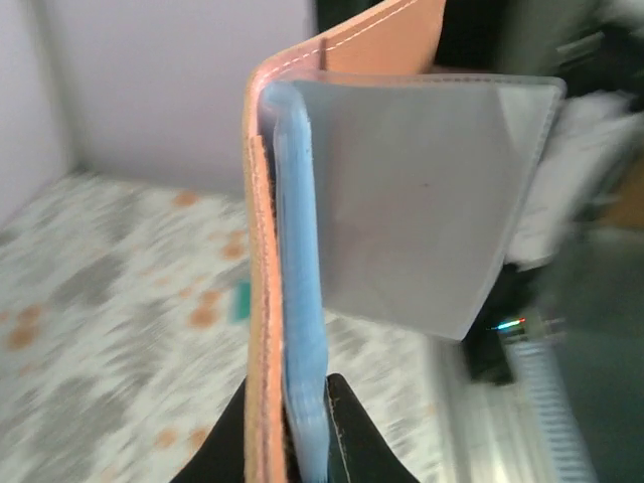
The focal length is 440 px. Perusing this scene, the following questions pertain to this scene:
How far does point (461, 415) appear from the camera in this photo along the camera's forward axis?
21.59 inches

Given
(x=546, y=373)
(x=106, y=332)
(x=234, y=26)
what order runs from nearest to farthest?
(x=106, y=332), (x=546, y=373), (x=234, y=26)

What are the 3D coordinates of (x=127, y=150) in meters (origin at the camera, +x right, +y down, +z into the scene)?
(-0.402, -0.188, 0.867)

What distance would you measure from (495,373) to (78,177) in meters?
0.811

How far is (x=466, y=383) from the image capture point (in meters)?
0.583

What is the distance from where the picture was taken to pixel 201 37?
0.723 meters

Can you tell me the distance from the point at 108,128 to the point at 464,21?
85.6 cm

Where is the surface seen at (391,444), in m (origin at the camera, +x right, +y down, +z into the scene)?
(0.080, 0.234, 0.510)

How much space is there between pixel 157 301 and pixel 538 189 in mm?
517

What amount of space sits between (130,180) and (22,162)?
215 millimetres

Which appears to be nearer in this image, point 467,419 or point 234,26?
point 467,419

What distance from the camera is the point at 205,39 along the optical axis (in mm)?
725

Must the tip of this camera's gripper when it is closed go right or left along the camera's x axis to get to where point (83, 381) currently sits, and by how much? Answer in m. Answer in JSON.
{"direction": "left", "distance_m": 0.289}

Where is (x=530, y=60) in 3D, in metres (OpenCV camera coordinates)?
(0.062, -0.054, 0.134)

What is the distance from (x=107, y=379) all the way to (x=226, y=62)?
1.786ft

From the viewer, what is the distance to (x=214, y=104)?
796 millimetres

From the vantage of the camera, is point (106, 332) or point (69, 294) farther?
point (69, 294)

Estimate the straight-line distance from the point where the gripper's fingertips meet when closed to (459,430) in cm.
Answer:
50.7

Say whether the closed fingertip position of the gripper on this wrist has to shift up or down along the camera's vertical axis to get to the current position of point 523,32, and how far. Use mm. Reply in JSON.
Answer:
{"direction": "up", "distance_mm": 97}

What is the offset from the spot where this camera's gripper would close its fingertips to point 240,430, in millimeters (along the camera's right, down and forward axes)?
(-7, -5, -30)

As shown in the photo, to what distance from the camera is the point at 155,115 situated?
2.674ft

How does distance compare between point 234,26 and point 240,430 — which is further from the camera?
point 234,26

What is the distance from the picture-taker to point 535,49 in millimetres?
132

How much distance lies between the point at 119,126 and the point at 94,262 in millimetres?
314

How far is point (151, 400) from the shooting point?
0.507m

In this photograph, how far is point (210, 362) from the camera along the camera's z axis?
21.94 inches

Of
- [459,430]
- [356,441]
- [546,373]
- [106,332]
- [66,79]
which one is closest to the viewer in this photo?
[356,441]
